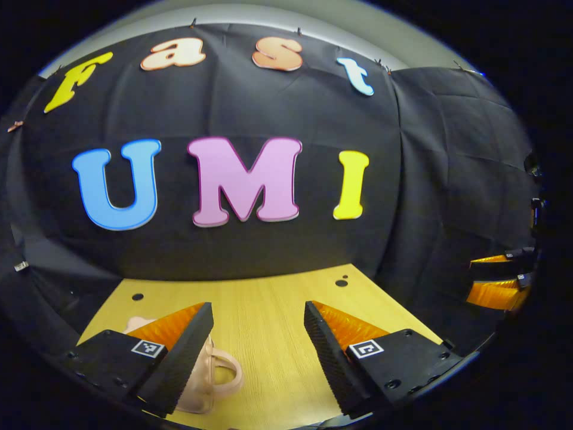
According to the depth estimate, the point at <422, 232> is 776 millimeters from the camera.
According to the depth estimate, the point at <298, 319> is 554 millimeters from the camera.
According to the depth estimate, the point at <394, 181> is 811 millimeters from the camera.
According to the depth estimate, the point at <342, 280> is 781 millimeters from the camera.
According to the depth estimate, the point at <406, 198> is 836 millimeters from the camera.
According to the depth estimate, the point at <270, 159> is 591 millimeters from the camera.
